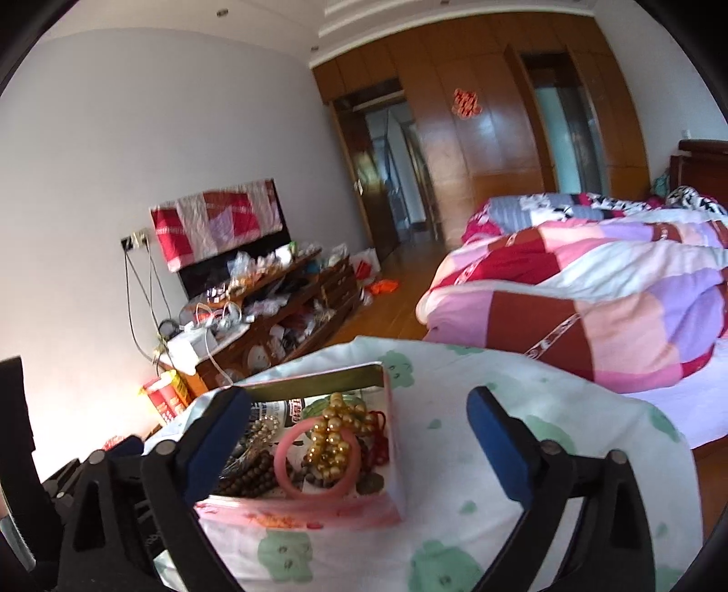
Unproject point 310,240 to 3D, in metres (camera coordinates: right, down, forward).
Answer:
(-0.384, -0.596, 2.309)

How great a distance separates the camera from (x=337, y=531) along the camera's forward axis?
0.504 feet

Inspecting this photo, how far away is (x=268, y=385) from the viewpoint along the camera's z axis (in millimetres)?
288

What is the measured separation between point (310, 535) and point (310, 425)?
100 millimetres

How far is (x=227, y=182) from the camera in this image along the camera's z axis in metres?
1.611

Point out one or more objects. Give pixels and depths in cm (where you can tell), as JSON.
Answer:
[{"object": "patchwork quilt", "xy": [592, 291], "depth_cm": 39.5}, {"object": "gold bead bracelet", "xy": [335, 440]}, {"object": "pink bangle", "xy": [284, 451]}, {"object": "open pink tin box", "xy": [396, 460], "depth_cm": 16.6}, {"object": "cluttered wooden TV cabinet", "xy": [273, 310], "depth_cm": 140.7}]

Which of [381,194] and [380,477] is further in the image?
[381,194]

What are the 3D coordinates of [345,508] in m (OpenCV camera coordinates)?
(-0.006, 0.121, 0.140)

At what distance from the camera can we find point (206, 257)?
1335 millimetres

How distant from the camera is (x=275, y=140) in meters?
2.006

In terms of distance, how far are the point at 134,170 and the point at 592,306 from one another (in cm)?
194.8

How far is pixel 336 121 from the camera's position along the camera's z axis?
2631 mm

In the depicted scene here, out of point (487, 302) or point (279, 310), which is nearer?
point (487, 302)

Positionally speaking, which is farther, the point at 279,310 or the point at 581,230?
the point at 279,310

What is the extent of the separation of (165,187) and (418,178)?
11.199ft

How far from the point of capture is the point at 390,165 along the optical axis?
3.709 m

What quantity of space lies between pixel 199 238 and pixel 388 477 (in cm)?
149.0

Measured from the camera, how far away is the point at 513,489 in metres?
0.062
